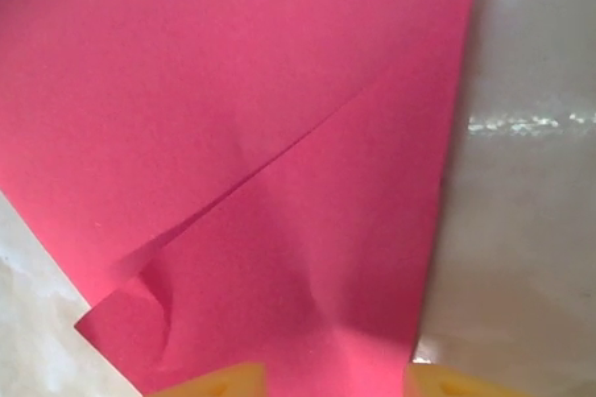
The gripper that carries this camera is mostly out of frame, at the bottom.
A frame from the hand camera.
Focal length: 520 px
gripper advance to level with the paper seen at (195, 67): 0.046 meters.
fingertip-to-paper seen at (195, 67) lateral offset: Left by 0.031 meters.
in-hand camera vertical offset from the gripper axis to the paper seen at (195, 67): Up by 0.047 meters.
